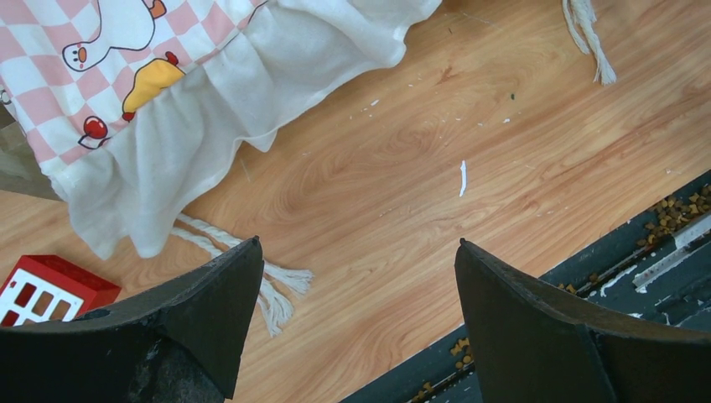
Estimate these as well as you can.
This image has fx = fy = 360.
The checkered cloth at pixel [67, 111] closer than 15 inches to the fingertips? Answer yes or no.
Yes

how far ahead of the gripper tips is the white ruffle along its axis
Roughly is fine.
5 inches

Is the gripper to the left of the white ruffle in the image? Answer yes or no.
No

